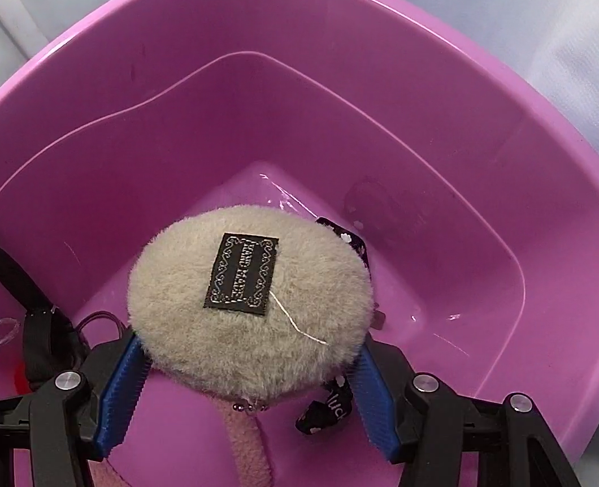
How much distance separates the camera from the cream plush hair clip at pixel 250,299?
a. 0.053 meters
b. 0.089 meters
b. 0.089 meters
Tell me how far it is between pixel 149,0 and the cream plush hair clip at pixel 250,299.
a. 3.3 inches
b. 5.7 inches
b. 5.7 inches
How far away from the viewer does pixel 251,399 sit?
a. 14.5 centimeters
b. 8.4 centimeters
b. 8.4 centimeters
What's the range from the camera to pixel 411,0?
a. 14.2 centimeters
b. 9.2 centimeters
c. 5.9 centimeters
a. 14.2 centimeters
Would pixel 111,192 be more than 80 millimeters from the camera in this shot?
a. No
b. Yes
b. Yes
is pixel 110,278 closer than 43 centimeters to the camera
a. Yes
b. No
a. Yes
